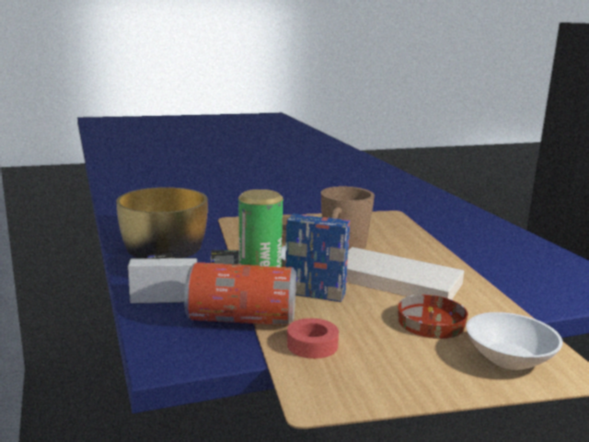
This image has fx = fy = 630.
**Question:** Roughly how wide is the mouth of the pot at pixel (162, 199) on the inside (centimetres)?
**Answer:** 12.3 cm.

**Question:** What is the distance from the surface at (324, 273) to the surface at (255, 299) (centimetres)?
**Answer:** 12.2 cm.

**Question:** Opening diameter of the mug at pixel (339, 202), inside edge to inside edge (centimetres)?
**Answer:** 7.2 cm.

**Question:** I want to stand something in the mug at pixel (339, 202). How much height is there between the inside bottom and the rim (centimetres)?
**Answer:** 7.7 cm.

